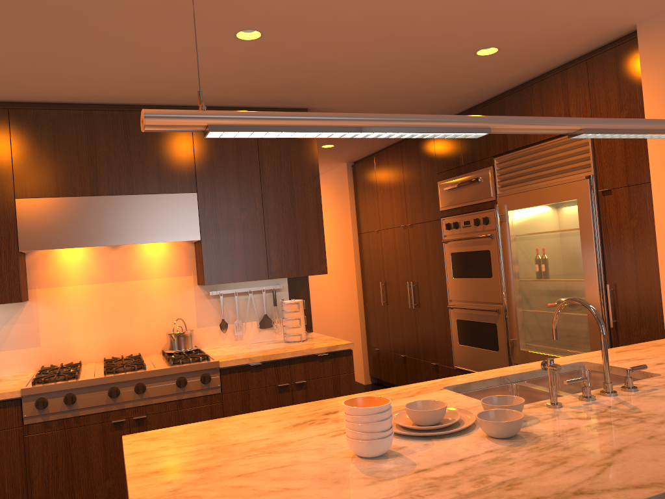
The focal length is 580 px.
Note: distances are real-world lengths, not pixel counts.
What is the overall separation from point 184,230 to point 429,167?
2373 mm

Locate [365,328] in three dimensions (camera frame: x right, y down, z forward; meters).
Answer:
(0.39, 0.91, 6.68)

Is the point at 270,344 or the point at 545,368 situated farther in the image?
the point at 270,344

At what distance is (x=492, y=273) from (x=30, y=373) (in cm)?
329

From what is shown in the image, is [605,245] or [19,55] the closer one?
[19,55]

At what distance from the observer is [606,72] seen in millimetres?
3326

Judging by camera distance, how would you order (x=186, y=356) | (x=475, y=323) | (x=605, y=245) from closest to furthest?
(x=605, y=245), (x=186, y=356), (x=475, y=323)

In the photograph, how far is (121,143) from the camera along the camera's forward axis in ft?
12.1

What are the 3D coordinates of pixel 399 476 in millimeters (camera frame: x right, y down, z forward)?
(167, 570, 1447)

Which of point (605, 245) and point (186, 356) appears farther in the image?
point (186, 356)

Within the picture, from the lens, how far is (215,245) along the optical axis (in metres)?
3.88

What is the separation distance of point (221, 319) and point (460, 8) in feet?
8.58

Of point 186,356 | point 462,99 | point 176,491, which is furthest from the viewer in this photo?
point 462,99

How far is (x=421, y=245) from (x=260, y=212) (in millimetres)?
1932

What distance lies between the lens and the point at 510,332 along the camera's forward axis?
4240 mm

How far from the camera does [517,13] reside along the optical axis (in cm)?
280

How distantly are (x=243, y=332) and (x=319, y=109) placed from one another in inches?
68.4

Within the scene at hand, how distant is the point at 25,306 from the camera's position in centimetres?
372

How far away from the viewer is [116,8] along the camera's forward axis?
2.40 meters

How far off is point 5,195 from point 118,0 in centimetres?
169

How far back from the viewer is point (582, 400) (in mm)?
1988

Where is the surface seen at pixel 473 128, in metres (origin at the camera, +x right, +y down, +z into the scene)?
(0.44, -0.37, 1.79)

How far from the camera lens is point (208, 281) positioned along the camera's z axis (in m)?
3.85
